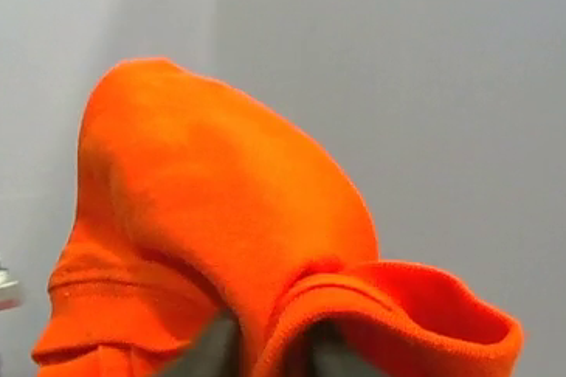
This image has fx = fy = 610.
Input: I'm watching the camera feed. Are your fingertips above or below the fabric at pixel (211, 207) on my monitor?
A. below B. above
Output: A.
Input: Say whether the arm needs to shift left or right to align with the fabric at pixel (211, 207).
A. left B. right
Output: A.
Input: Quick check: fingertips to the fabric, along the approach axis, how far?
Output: 1.6 centimetres.
